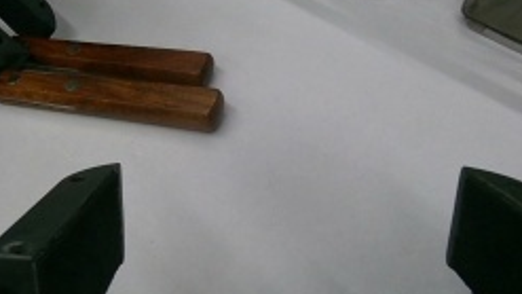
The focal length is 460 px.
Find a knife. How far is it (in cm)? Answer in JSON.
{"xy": [176, 106], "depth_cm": 16.5}
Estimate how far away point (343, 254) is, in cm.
13.5
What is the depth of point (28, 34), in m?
0.206
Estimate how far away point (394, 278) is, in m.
0.129
